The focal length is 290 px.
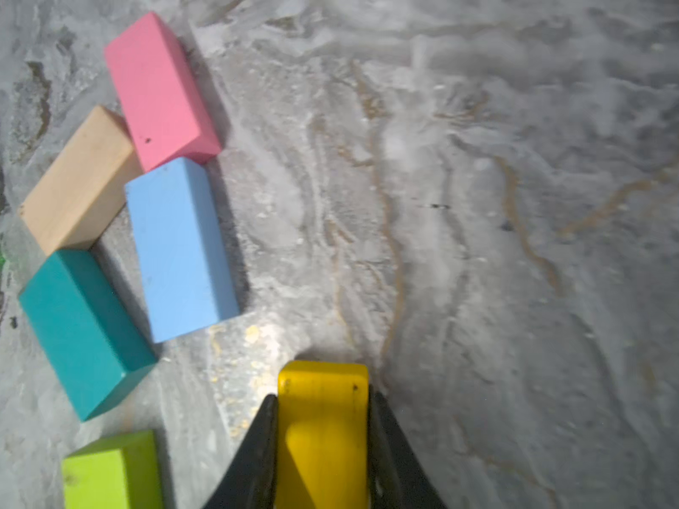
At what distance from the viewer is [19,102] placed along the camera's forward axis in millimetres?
131

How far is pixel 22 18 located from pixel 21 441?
192 millimetres

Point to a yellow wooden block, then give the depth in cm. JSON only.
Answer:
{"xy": [321, 449], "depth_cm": 7.8}

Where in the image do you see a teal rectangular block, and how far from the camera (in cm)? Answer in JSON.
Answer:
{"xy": [81, 330], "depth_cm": 10.4}

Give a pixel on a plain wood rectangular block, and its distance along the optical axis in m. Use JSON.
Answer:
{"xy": [79, 181], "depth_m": 0.110}

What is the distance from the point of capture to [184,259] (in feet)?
0.32

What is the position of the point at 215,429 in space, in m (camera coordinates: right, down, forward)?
(-0.046, 0.060, 0.105)

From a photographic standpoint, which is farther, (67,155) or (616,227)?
(67,155)

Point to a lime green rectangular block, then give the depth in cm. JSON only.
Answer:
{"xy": [112, 471], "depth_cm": 9.6}

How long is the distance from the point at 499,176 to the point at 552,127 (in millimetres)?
22

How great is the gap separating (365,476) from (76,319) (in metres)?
0.12

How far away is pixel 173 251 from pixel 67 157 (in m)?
0.07

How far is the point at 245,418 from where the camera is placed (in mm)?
103

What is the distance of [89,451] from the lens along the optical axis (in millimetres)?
101

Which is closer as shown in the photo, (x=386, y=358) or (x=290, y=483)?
(x=290, y=483)

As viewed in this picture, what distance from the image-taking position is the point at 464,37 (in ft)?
0.33

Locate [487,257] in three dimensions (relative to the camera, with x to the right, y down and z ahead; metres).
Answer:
(0.047, 0.001, 0.094)

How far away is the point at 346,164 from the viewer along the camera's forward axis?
0.340 feet

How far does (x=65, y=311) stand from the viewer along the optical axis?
4.16 inches

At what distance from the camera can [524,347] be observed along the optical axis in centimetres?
9.1

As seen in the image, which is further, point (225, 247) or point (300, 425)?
point (225, 247)
